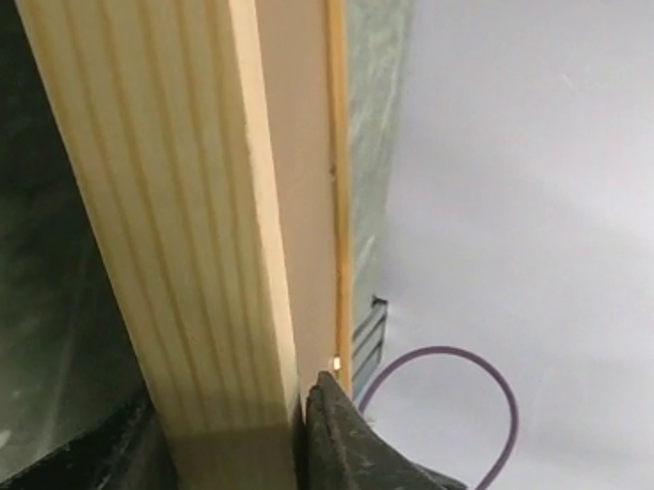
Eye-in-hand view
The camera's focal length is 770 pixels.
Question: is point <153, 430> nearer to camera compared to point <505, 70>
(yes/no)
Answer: Yes.

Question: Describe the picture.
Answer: A close, tilted view shows a pale wooden board between dark gripper fingers, with a wood-edged brown panel, a greenish surface, a pale grey area and a curved purple cable behind it.

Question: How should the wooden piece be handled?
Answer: Grip it firmly on its flat sides and move it slowly so its ends don't bump anything.

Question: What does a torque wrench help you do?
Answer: It helps you tighten a bolt or nut to a set amount of torque.

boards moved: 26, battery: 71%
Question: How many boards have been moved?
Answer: 26 boards

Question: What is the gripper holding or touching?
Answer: A light wooden board

